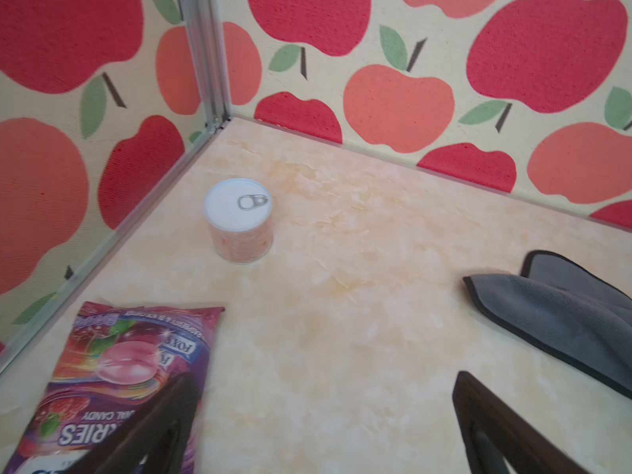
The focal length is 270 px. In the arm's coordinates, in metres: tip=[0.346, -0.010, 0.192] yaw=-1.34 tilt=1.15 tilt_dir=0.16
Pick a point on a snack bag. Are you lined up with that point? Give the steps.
Snack bag: at (128, 348)
Where the gripper would land if lowered straight down: (294, 429)
Error right in the picture ~ -0.147 m
Error up in the picture ~ 0.050 m
Picture right, in the arm's axes = (cos(yaw), sin(yaw)) = (cos(-1.34), sin(-1.34)) = (0.229, -0.973)
Picture up, in the arm's axes = (-sin(yaw), cos(yaw)) = (0.973, 0.229)
Move = error right * picture right + error up * picture up = -0.147 * (0.229, -0.973) + 0.050 * (0.973, 0.229) = (0.015, 0.154) m
New position = tip + move = (0.346, -0.010) + (0.015, 0.154) = (0.361, 0.144) m
Length of the move = sqrt(0.015**2 + 0.154**2) = 0.155 m
Lined up (within 0.02 m)? 0.155 >= 0.02, so no
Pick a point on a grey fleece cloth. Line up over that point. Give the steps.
Grey fleece cloth: at (631, 344)
Where the gripper would land if lowered straight down: (294, 429)
Error right in the picture ~ 0.368 m
Error up in the picture ~ 0.072 m
Picture right, in the arm's axes = (cos(yaw), sin(yaw)) = (cos(-1.34), sin(-1.34)) = (0.229, -0.973)
Picture up, in the arm's axes = (-sin(yaw), cos(yaw)) = (0.973, 0.229)
Move = error right * picture right + error up * picture up = 0.368 * (0.229, -0.973) + 0.072 * (0.973, 0.229) = (0.154, -0.342) m
New position = tip + move = (0.346, -0.010) + (0.154, -0.342) = (0.500, -0.352) m
Length of the move = sqrt(0.154**2 + (-0.342)**2) = 0.375 m
Lined up before the move (within 0.02 m)? 0.375 >= 0.02, so no
